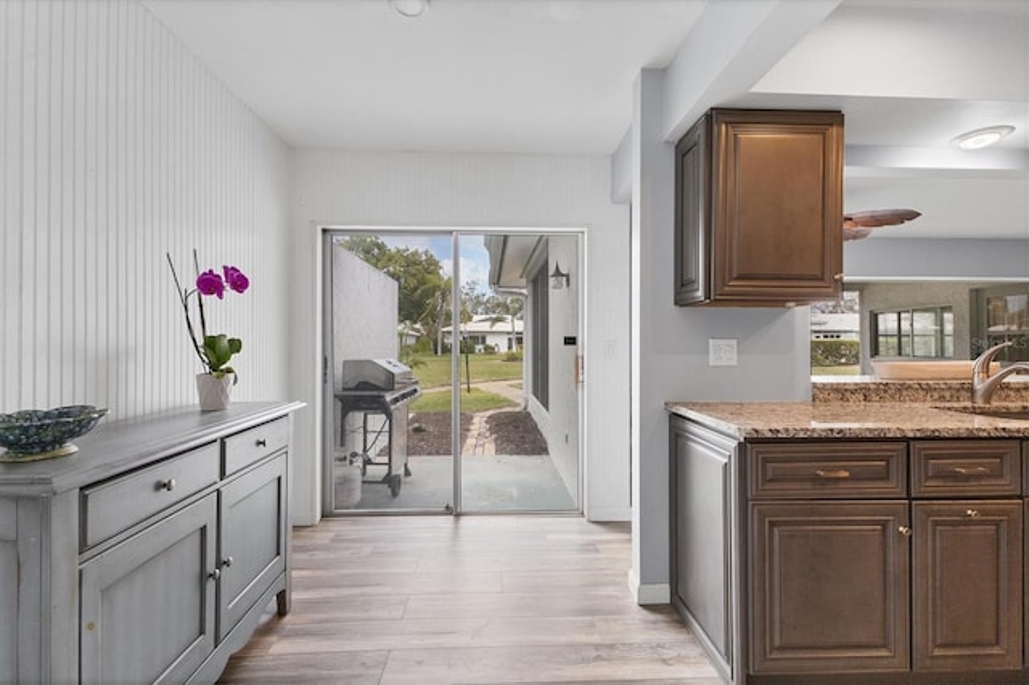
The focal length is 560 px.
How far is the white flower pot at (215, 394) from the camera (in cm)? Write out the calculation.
Edge pixels: (214, 372), (214, 411)
Real size ~ 15.7 cm
Size in the image = 411 - 372 = 39 px
Depth = focal length * real size / size in the image = 560 * 15.7 / 39 = 225.4 cm
